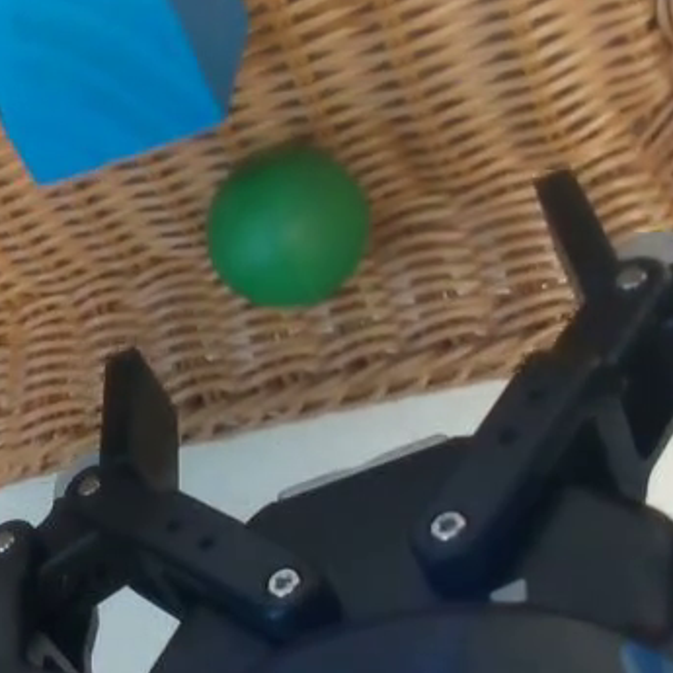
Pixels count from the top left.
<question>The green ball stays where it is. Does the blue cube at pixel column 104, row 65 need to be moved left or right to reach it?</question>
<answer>right</answer>
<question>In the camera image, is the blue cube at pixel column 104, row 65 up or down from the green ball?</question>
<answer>up</answer>
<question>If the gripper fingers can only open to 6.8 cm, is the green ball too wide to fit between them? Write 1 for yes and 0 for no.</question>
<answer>0</answer>
